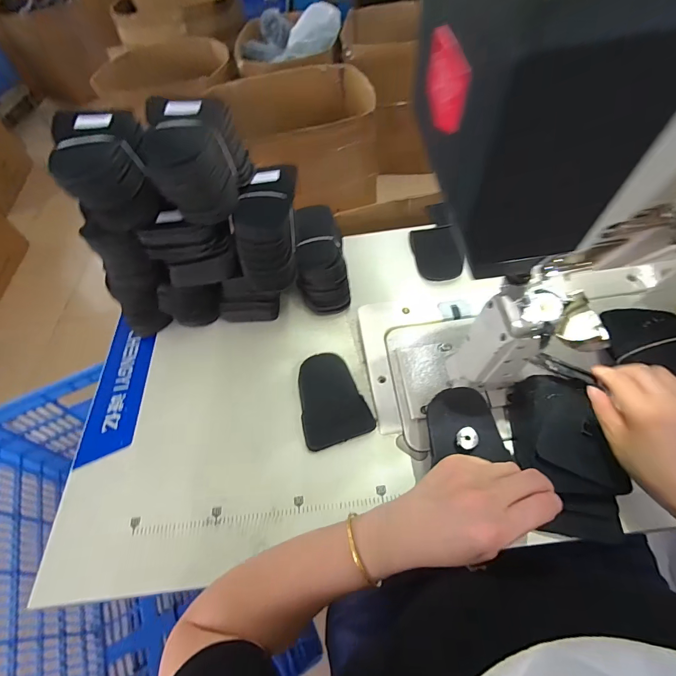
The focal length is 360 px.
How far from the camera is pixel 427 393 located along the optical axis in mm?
480

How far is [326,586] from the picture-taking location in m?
0.298

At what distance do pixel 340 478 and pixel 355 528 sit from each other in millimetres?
141

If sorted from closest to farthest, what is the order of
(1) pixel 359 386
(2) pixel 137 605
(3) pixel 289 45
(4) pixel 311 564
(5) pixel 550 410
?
1. (4) pixel 311 564
2. (5) pixel 550 410
3. (1) pixel 359 386
4. (2) pixel 137 605
5. (3) pixel 289 45

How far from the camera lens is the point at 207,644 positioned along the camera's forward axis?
28.7 centimetres

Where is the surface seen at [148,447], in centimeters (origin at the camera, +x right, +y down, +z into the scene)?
(-25.5, 14.8, 49.1)

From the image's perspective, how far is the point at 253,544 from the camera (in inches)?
16.27

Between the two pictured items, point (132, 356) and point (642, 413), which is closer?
point (642, 413)

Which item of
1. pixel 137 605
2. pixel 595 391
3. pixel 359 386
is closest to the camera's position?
pixel 595 391

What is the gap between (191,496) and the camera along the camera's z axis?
45.0 cm

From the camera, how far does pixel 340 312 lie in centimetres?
59.3

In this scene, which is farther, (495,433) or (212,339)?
(212,339)

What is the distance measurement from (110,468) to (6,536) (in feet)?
1.519

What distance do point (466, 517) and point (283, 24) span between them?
2.419 metres

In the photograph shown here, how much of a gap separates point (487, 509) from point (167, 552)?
0.362m

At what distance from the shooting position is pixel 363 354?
0.537 metres

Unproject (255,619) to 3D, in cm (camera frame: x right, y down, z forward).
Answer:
(-6.8, 23.1, 29.9)

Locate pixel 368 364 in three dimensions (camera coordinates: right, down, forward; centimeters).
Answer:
(4.3, 3.8, 52.4)

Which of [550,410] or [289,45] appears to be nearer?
[550,410]

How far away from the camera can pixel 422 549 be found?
28.3cm

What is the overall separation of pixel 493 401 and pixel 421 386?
92 millimetres

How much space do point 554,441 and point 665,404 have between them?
115mm

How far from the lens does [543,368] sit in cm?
47.7
